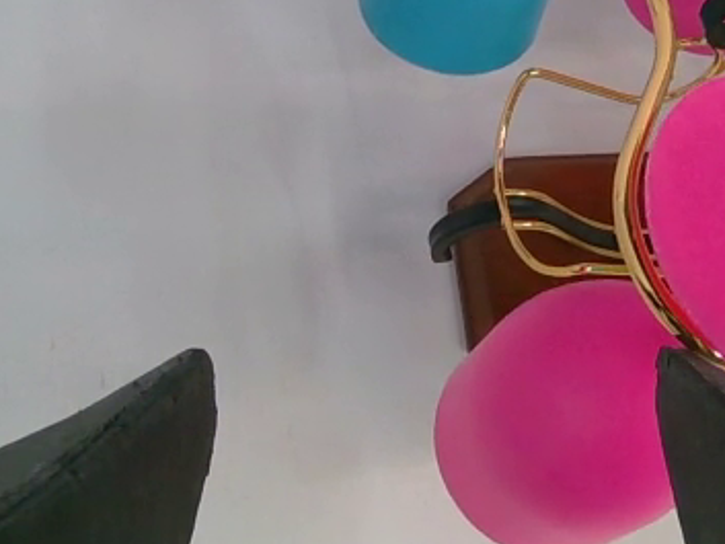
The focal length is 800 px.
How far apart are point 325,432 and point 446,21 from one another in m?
0.208

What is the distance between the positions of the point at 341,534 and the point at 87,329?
163 mm

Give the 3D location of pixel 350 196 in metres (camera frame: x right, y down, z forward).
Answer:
(-0.006, -0.043, 0.454)

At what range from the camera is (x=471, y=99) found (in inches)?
19.03

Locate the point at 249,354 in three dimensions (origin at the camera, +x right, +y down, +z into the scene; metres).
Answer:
(-0.056, 0.042, 0.414)

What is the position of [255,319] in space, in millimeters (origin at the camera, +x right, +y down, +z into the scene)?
(-54, 24, 421)

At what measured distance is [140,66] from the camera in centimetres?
48.3

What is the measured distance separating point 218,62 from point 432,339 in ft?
0.697

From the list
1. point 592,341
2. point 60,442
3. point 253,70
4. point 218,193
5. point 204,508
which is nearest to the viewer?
point 60,442

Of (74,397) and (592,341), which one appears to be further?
(74,397)

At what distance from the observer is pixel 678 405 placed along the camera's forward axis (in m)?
0.131

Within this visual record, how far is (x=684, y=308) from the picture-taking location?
13.1 centimetres

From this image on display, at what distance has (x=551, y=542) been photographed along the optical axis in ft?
0.736

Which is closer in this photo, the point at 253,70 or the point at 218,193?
the point at 218,193

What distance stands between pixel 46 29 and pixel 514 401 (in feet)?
1.320

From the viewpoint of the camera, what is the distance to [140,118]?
18.47 inches

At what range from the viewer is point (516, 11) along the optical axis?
0.961ft

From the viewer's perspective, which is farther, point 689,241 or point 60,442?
point 689,241

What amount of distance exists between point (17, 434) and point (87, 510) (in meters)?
0.326

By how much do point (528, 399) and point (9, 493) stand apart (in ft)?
0.476

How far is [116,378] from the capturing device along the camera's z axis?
1.333 ft

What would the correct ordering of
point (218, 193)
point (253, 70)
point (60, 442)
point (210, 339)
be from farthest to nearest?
point (253, 70) → point (218, 193) → point (210, 339) → point (60, 442)

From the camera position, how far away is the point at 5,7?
1.632 ft
